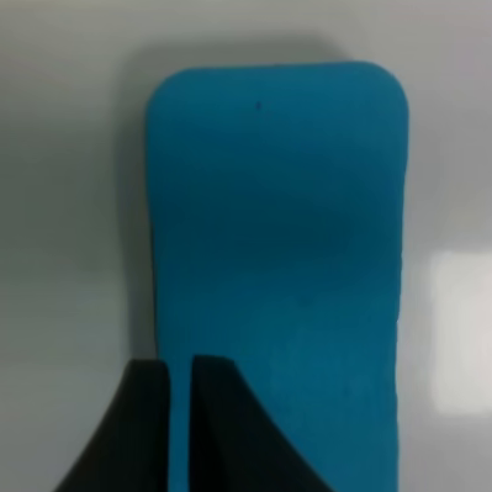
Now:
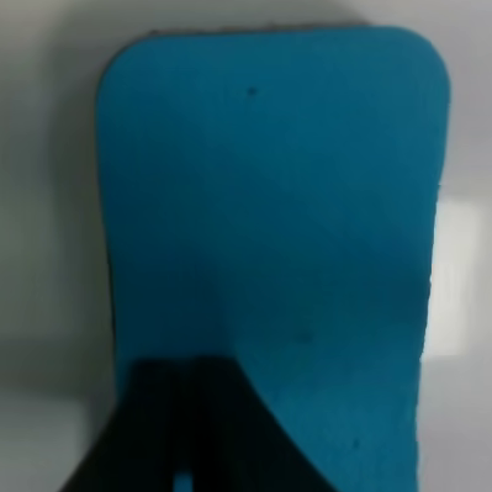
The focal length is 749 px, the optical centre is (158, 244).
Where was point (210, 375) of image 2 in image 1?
on the gripper
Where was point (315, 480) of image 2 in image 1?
on the gripper
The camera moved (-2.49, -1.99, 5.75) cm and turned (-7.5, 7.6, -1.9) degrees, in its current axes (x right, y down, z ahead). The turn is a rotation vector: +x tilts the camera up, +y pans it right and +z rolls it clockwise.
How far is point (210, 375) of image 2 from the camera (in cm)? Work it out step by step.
Same point in image 1: it moves with the camera, so can't triangulate
Depth ≈ 11.0 cm
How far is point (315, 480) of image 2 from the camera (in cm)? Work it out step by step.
Same point in image 1: it moves with the camera, so can't triangulate
Depth ≈ 8.5 cm
